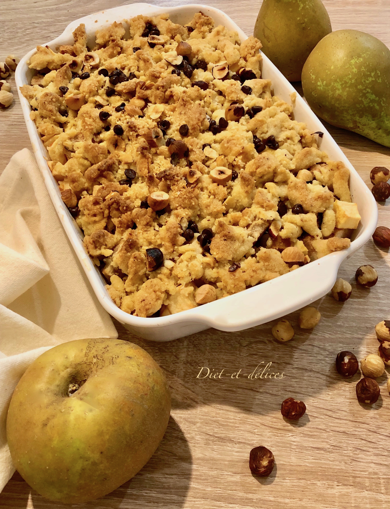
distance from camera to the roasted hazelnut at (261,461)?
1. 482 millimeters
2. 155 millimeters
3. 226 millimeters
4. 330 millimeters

4. 330 millimeters

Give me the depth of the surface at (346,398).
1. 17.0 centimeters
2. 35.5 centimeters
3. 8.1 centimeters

2. 35.5 centimeters

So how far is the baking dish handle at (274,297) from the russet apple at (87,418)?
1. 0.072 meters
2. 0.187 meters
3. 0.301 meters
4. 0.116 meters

4. 0.116 meters

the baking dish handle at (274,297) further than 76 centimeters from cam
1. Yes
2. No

2. No

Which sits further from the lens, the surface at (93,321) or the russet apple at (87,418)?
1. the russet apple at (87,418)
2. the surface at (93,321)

2. the surface at (93,321)

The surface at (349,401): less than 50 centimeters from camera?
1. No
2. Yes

2. Yes

